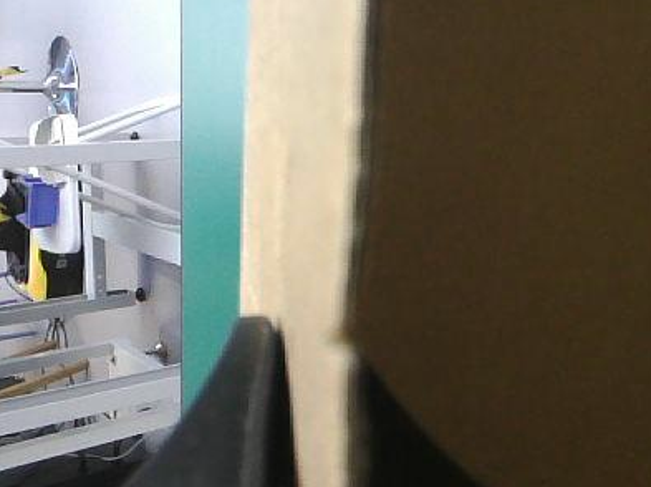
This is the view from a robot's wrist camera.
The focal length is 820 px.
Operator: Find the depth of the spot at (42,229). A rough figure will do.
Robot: approximately 294 centimetres
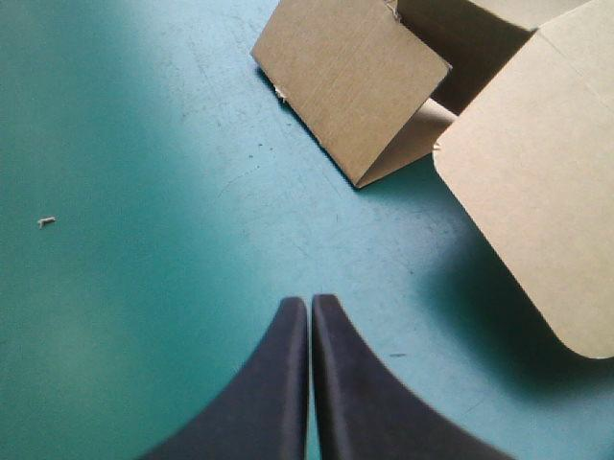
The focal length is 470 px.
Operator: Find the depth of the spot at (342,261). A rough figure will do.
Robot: approximately 30 centimetres
